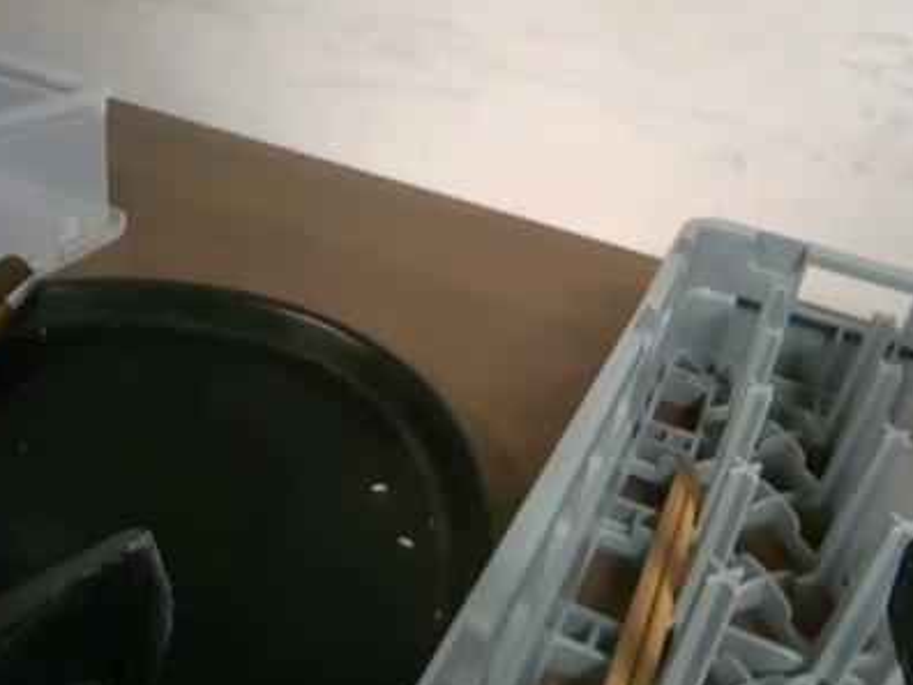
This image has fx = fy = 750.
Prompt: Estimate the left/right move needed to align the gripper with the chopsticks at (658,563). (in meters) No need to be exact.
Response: right by 0.06

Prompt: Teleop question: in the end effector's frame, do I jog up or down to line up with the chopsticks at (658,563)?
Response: down

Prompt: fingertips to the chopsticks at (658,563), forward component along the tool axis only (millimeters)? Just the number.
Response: 158

